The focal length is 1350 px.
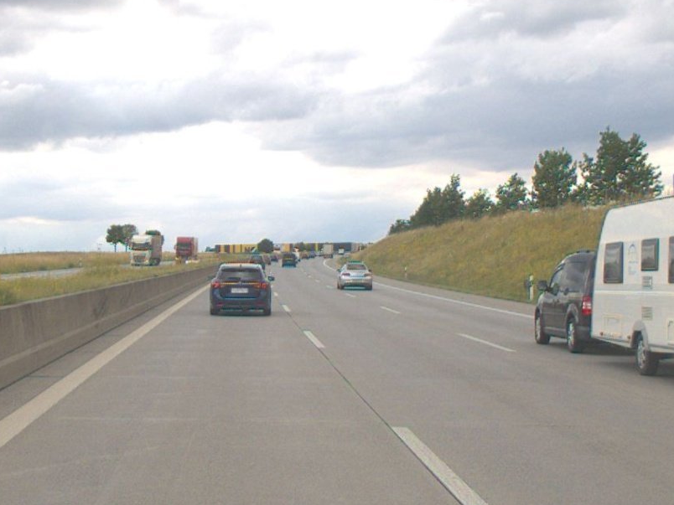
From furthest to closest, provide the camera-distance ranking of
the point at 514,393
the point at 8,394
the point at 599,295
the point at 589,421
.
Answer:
1. the point at 599,295
2. the point at 514,393
3. the point at 8,394
4. the point at 589,421

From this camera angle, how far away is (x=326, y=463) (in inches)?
411

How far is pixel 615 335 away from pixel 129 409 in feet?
32.4

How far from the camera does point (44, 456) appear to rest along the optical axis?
10.6 meters

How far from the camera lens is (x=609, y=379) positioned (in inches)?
736

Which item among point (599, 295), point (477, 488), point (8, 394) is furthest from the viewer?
point (599, 295)

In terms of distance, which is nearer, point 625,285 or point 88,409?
point 88,409

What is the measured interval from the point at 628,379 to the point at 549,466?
852 cm

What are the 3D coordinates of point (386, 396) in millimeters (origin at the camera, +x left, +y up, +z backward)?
(-576, -1598, -15775)

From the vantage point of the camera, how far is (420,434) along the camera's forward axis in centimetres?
1239

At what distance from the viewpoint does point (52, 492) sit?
8.97 metres

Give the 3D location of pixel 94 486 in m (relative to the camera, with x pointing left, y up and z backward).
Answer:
(1.66, -1.53, -9.18)

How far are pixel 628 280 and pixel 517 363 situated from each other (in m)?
2.12

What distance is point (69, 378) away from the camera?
17.6 meters

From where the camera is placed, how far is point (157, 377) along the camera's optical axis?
17.9 meters

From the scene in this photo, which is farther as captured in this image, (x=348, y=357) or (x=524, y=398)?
(x=348, y=357)

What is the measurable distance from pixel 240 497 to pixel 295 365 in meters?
11.2

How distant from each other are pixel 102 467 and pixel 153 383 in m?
7.27

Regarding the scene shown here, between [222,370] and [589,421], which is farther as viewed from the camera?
[222,370]

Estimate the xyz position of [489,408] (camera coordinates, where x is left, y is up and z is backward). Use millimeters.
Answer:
(-1652, -1608, -14752)

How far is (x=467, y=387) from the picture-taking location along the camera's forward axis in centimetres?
1719

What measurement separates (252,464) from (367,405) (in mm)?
4577

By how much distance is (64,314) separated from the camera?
22552mm
